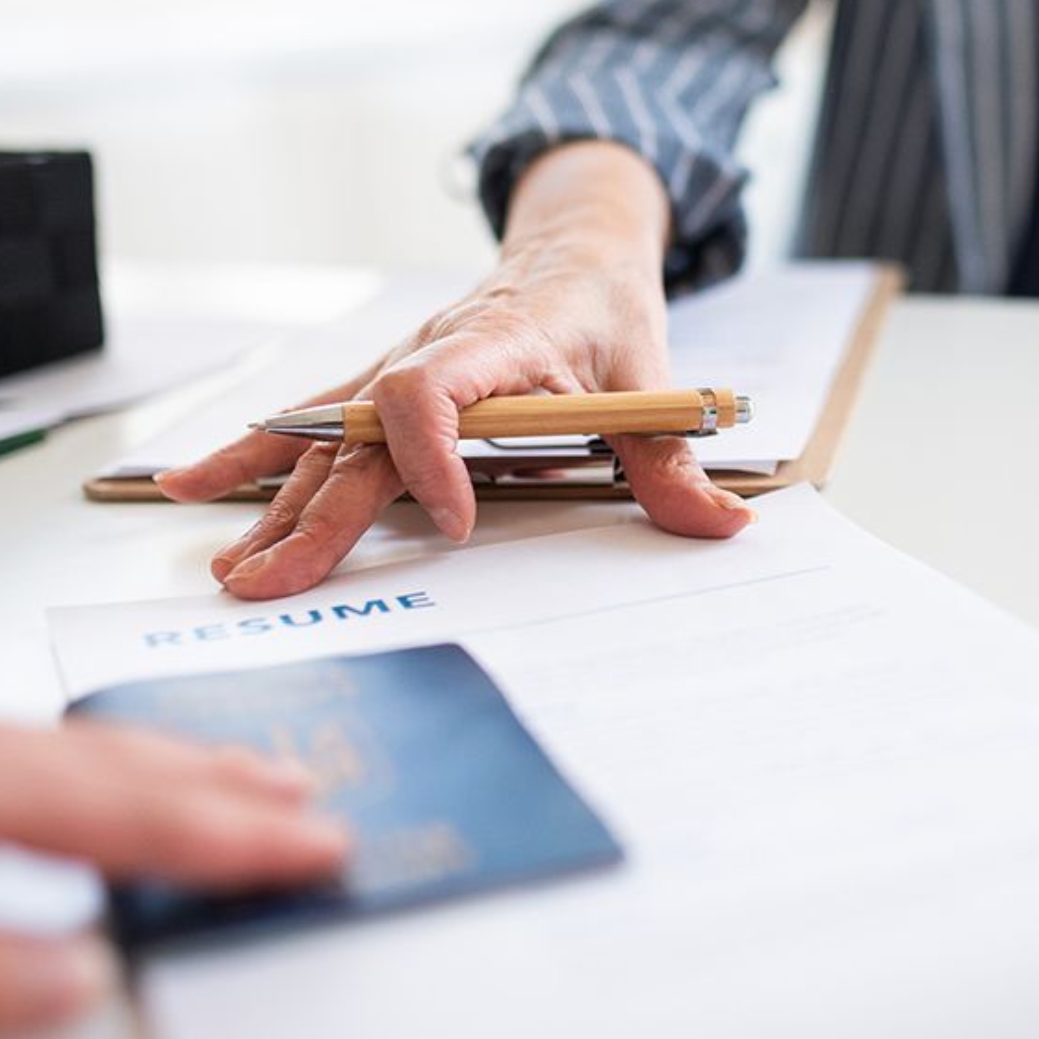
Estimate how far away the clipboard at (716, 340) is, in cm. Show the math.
Edges: (80, 489), (868, 370)
Real size across the line of sight ≈ 31.9 cm
Size in pixels = √((868 − 80)² + (489 − 370)²) = 797 px
Focal length ≈ 1650 px
Depth = focal length × real size ÷ size in pixels = 1650 × 31.9 ÷ 797 = 66.0 cm
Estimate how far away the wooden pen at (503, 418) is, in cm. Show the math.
Edges: (257, 431), (752, 409)
Real size across the line of sight ≈ 18.0 cm
Size in pixels = √((752 − 257)² + (431 − 409)²) = 495 px
Depth = focal length × real size ÷ size in pixels = 1650 × 18.0 ÷ 495 = 60.0 cm
